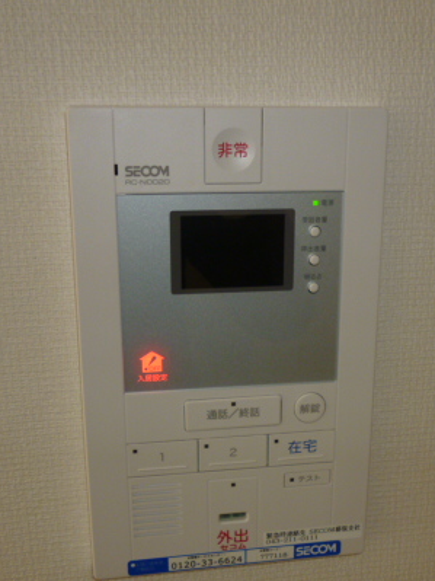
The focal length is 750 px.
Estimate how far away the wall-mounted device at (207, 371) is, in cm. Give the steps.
Edge pixels: (225, 107), (225, 567)
Physical size: about 28.0 cm
Size in pixels = 567 - 107 = 460 px
Distance from the camera = focal length * physical size / size in pixels = 750 * 28.0 / 460 = 45.7 cm
